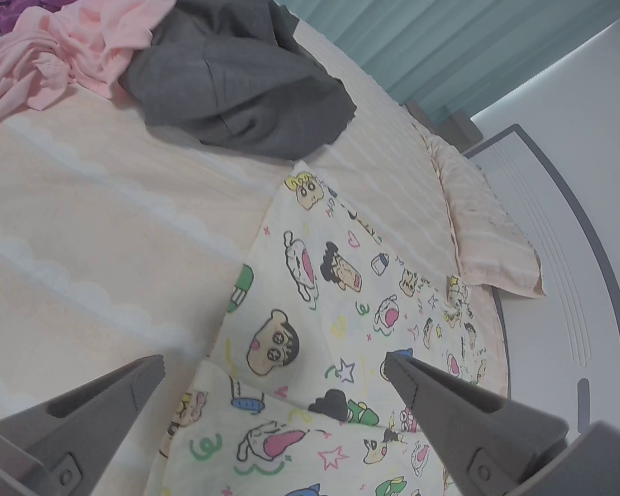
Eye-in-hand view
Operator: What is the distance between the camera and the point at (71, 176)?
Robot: 10.6 cm.
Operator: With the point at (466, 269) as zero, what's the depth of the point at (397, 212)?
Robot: -16.9 cm.
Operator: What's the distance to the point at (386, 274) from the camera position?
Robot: 30.7 cm.
